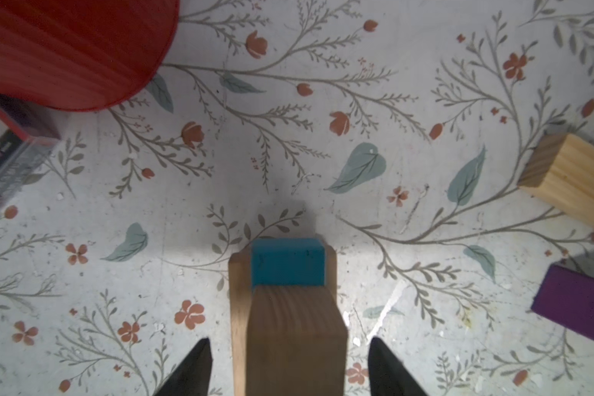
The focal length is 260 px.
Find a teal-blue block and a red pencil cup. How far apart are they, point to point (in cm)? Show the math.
Teal-blue block: at (287, 261), depth ~ 10.0 cm
Red pencil cup: at (62, 42), depth ~ 8.5 cm
Gap in the image plane ~ 10.2 cm
Depth gap = 10.0 - 8.5 = 1.5 cm
Total distance = sqrt(gap in the image plane**2 + depth gap**2) = sqrt(10.2**2 + 1.5**2) = 10.3 cm
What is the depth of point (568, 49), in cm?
13.6
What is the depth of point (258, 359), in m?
0.071
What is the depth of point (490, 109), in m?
0.139
